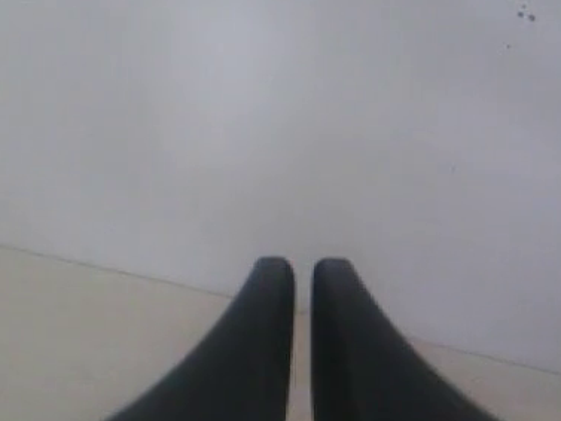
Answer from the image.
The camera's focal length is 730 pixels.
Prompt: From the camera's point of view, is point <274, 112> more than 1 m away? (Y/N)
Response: N.

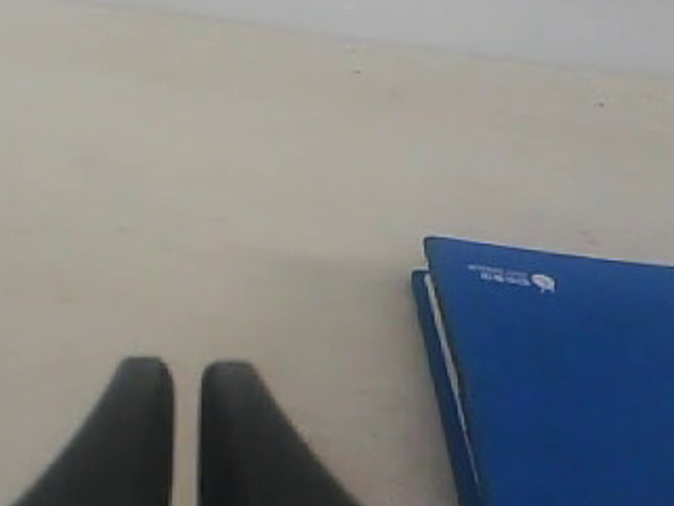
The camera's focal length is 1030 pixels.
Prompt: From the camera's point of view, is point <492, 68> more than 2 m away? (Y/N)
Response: N.

